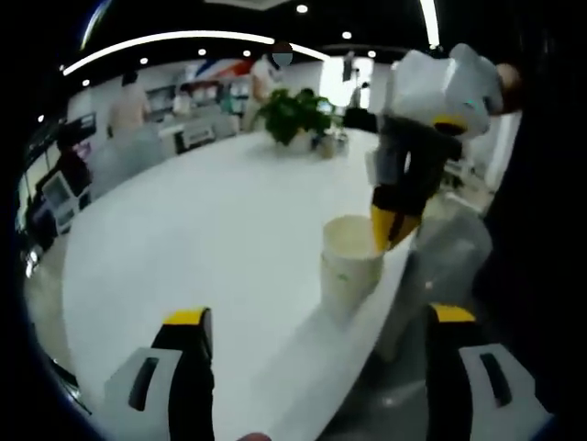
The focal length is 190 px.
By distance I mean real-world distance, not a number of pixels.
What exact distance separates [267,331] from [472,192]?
3.841 meters

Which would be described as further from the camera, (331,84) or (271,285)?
(331,84)

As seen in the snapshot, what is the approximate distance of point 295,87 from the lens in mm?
4810

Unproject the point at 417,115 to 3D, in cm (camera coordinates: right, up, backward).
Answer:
(7.2, 7.5, -10.3)

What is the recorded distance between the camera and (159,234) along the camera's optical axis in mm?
365

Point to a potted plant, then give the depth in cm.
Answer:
(295,116), 67.9 cm

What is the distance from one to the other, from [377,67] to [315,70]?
5.711 feet

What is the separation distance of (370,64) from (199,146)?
462.8 cm

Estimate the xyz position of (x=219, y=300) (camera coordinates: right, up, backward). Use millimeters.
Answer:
(-144, -117, -263)

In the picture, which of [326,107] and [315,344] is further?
[326,107]

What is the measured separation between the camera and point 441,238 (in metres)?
0.317

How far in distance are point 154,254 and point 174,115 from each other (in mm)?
4695

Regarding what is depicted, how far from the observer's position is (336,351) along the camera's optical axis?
0.217m

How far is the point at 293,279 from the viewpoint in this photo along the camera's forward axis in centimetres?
31.2

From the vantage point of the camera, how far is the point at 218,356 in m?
0.194

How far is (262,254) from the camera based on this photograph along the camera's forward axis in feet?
1.148

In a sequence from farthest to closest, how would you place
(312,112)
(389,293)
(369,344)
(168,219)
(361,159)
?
(361,159)
(312,112)
(168,219)
(389,293)
(369,344)

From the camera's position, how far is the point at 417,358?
0.177m
